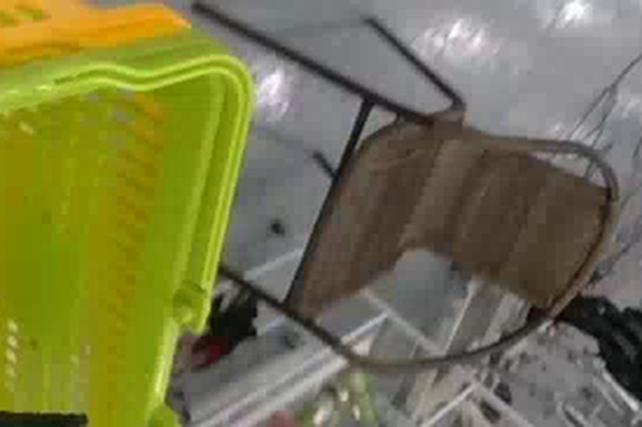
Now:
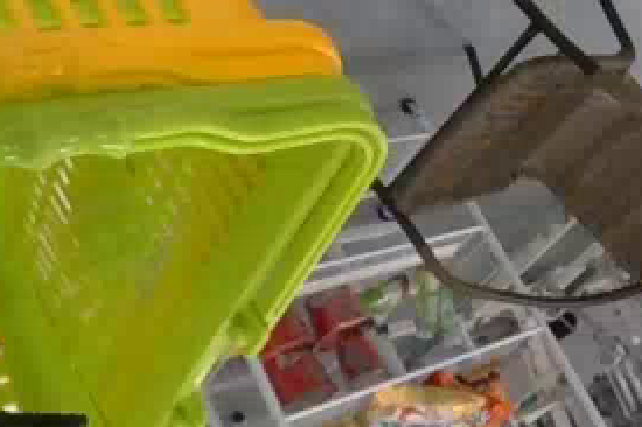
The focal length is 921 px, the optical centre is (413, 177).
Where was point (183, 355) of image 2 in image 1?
[140, 366]
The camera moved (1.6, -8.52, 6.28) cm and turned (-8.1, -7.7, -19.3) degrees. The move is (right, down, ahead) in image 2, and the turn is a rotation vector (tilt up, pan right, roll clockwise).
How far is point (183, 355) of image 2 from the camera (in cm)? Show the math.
In image 1: (140, 366)
Lens distortion: small
Corrected for the turn = (140, 366) rotated by (8.1, 7.7, 19.3) degrees = (247, 156)
Parallax in y = 156 - 355 = -199 px
Pixels from centre = 156 - 177 = -21 px
Depth = (focal length * move down - pixels from centre * move ahead) / parallax = (921 * (-8.52) - (-21) * 6.28) / (-199) = (-7846.92 - (-131.88)) / (-199) = -7715.04 / (-199) = 38.8 cm
